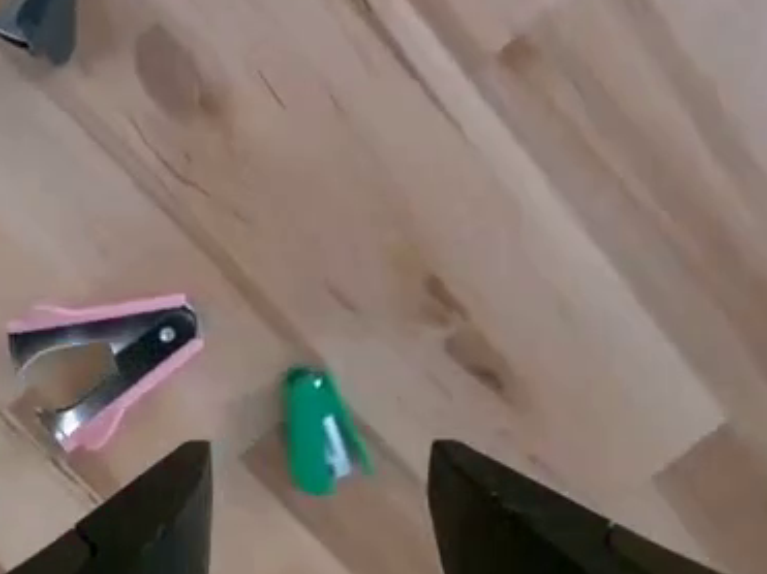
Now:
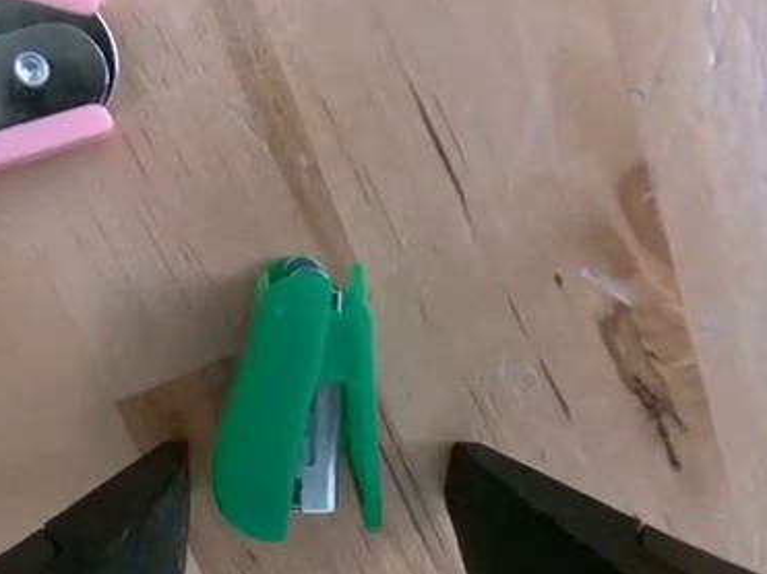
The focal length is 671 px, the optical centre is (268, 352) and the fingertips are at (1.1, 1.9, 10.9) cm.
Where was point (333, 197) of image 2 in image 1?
[302, 334]
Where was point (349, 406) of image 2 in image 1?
[341, 424]
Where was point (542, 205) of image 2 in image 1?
[395, 306]
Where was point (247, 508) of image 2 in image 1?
[313, 485]
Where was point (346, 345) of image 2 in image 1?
[330, 398]
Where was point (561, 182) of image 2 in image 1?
[399, 294]
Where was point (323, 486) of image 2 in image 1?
[342, 462]
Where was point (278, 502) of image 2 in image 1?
[326, 477]
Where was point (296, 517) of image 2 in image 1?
[335, 480]
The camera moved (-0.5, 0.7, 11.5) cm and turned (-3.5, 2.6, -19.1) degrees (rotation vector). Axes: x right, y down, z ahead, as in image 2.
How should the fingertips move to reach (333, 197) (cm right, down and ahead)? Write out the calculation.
Same point in image 1: (302, 334)
Lens distortion: small
With the camera's turn undone = (302, 334) rotated by (3.5, -2.6, 19.1) degrees = (283, 301)
Shift in y = 301 - 197 = 104 px
Pixels from centre = 301 - 352 = -51 px
Depth = (focal length * move down - pixels from centre * move ahead) / shift = (671 * 0.7 - (-51) * 11.5) / 104 = (469.7 - (-586.5)) / 104 = 1056.2 / 104 = 10.2 cm
Right of the camera = (x - centre x) * depth / focal length = (333 - 268) * 10.2 / 671 = 1.0 cm
Down from the camera = (y - centre y) * depth / focal length = (197 - 352) * 10.2 / 671 = -2.4 cm
From the fingertips = (right, down, depth) - fingertips = (1.0, -2.4, 10.2) - (1.1, 1.9, 10.9) = (-0.1, -4.3, -0.7) cm
If I closed now, would that point be between the fingertips? no
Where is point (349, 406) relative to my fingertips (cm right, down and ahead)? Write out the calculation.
Same point in image 1: (341, 424)
Lens distortion: too large to triangulate
Depth by eye: about 9.5 cm
Right of the camera = (x - centre x) * depth / focal length = (349 - 268) * 9.5 / 671 = 1.1 cm
Down from the camera = (y - centre y) * depth / focal length = (406 - 352) * 9.5 / 671 = 0.8 cm
From the fingertips = (right, down, depth) - fingertips = (1.1, 0.8, 9.5) - (1.1, 1.9, 10.9) = (0.0, -1.1, -1.4) cm
If I closed now, would that point be between the fingertips? maybe
